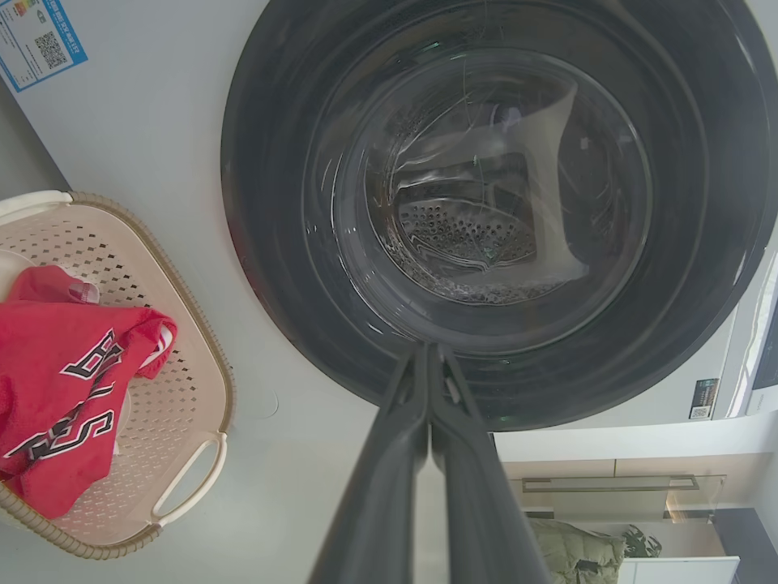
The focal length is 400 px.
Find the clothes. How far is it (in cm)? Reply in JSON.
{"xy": [24, 365], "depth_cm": 30.0}
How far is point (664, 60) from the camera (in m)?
0.25
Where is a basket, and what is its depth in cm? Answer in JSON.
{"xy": [202, 381], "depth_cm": 41.7}
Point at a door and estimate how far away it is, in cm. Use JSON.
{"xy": [274, 243], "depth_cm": 34.6}
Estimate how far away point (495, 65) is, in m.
0.30
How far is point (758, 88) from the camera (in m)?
0.23
